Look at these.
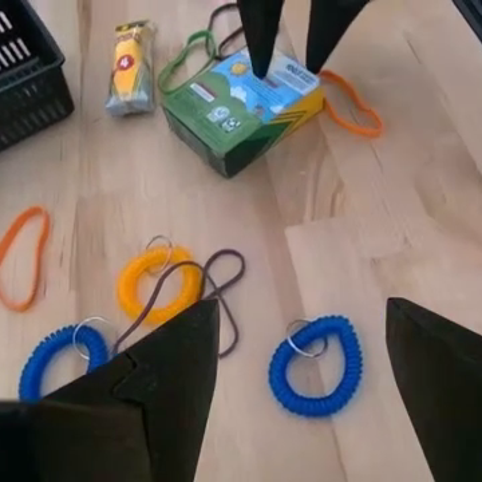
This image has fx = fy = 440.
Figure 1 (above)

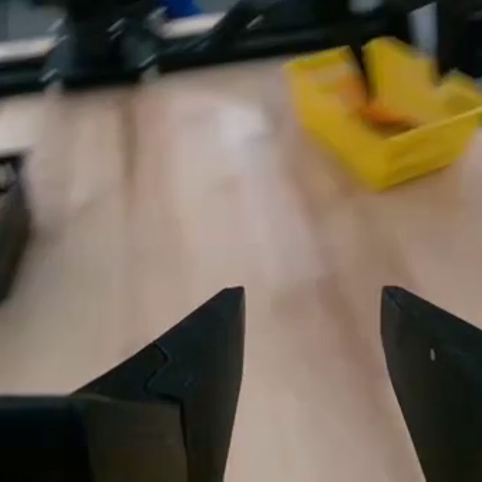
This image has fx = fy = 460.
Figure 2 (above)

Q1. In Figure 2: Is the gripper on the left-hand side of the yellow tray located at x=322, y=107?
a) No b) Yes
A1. b

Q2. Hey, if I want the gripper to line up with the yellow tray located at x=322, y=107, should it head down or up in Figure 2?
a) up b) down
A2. a

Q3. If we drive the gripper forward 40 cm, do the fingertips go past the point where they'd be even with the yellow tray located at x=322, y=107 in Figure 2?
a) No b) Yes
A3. b

